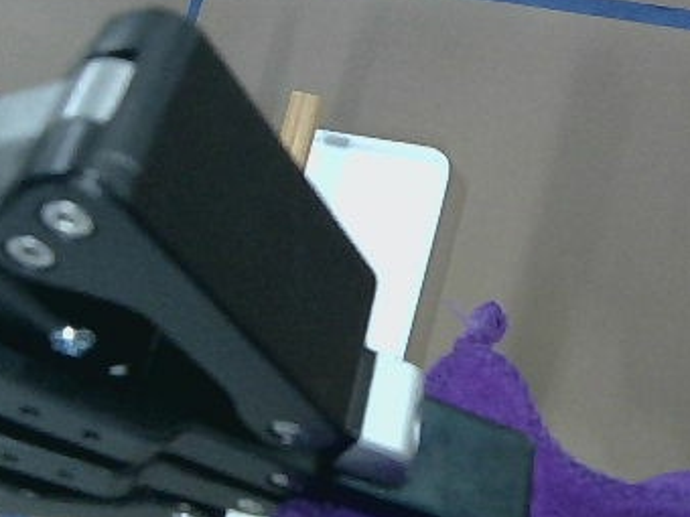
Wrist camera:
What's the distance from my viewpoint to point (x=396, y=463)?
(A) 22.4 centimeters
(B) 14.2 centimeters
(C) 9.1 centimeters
B
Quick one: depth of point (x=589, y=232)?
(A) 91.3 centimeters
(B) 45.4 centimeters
B
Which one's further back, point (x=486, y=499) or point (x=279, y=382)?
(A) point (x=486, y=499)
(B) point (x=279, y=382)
A
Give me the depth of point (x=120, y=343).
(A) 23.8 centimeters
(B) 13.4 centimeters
B
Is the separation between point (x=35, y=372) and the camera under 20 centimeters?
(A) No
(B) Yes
B
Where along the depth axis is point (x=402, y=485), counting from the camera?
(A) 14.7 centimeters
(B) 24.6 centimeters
A
